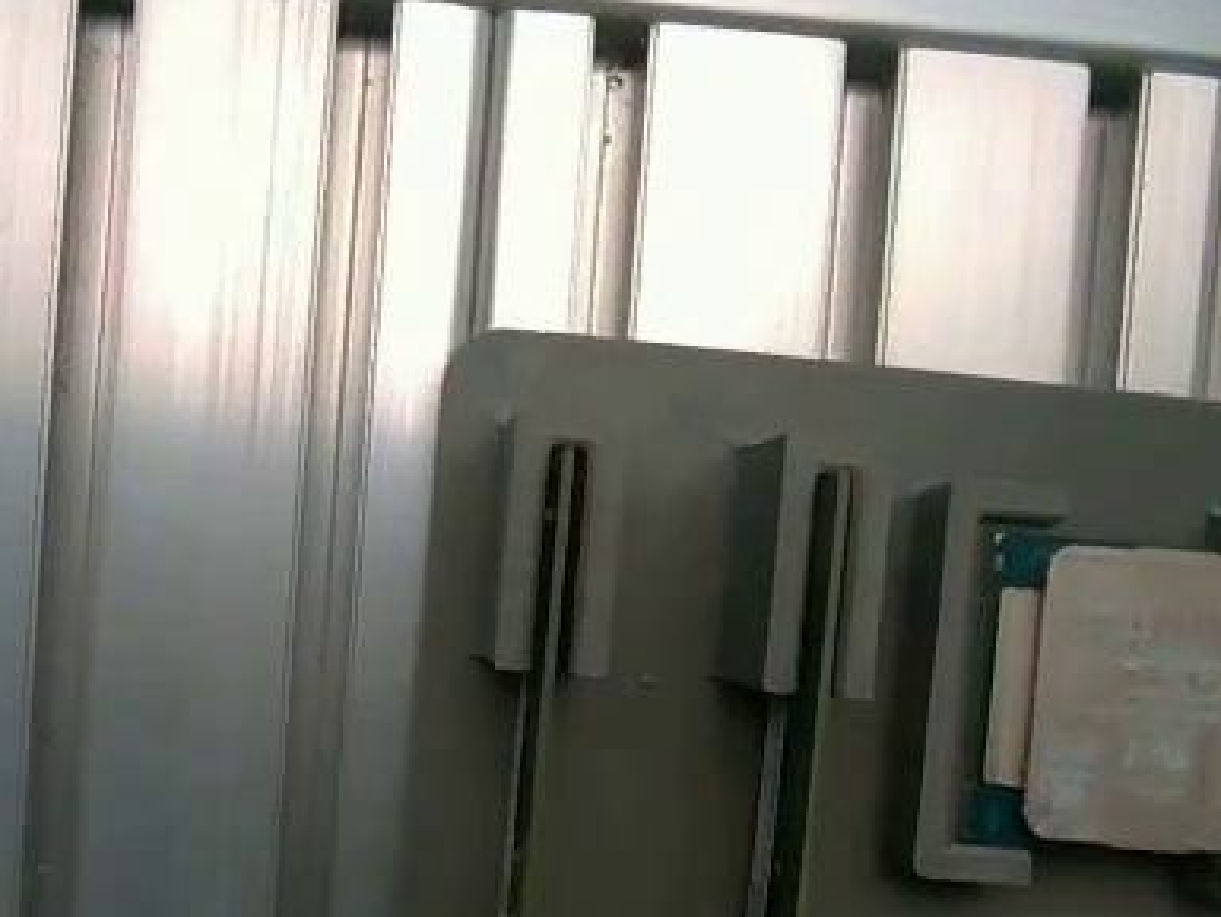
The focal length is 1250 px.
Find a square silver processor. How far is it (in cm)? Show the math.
Pixel: (1152, 721)
Edge pixels: (1139, 847), (1169, 550)
Apparent size = √((1169 - 1139)² + (847 - 550)²) = 299 px
Actual size ≈ 4.3 cm
Distance from the camera = focal length · actual size / apparent size = 1250 · 4.3 / 299 = 18.0 cm
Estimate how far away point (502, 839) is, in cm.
18.9
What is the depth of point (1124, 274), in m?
0.199
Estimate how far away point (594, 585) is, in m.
0.166
